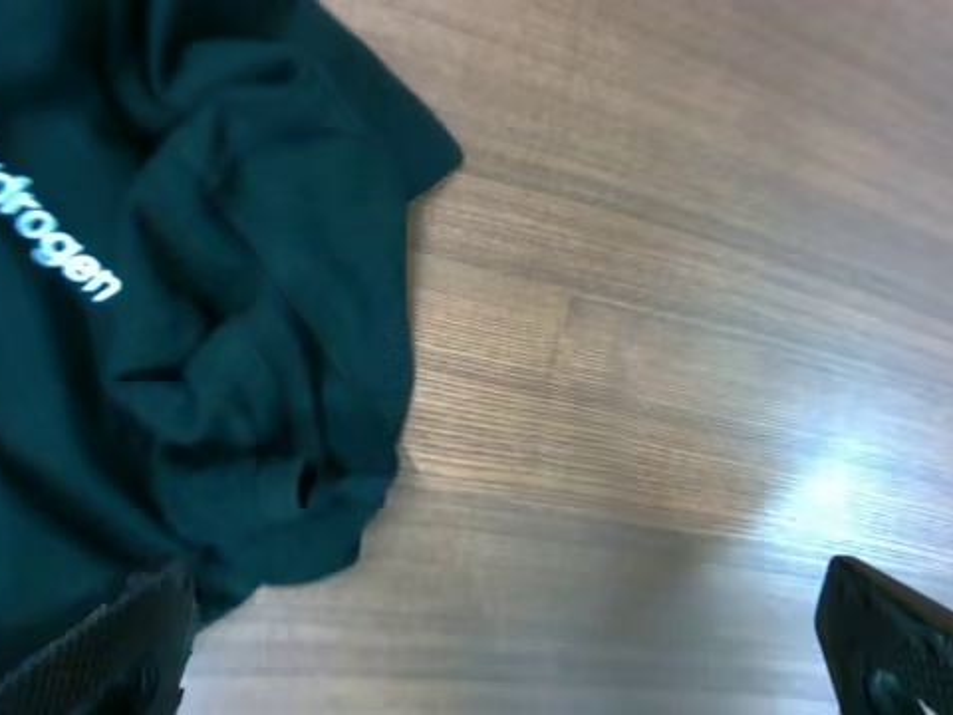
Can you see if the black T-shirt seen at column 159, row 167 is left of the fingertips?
Yes

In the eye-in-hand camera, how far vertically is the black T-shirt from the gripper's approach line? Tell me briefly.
Just 3.6 centimetres up.

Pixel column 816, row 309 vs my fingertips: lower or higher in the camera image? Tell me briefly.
In the camera image, pixel column 816, row 309 appears higher than the fingertips.

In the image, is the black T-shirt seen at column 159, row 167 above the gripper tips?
Yes.

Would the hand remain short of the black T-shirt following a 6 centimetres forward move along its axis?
Yes

